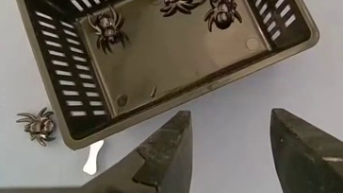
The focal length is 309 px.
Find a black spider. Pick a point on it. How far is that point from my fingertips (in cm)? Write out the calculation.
Where the fingertips would meet: pixel (230, 129), depth ≈ 10.9 cm
Black spider: pixel (38, 123), depth ≈ 22.6 cm
Forward = object depth - fingertip depth = 22.6 - 10.9 = 11.7 cm
Right of the fingertips ≈ -13.0 cm
Down from the fingertips ≈ 1.6 cm
Straight-line distance = sqrt(forward^2 + right^2 + down^2) = sqrt(11.7^2 + (-13.0)^2 + 1.6^2) = 17.6 cm
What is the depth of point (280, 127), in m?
0.092
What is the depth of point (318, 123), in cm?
21.7
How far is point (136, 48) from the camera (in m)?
0.232
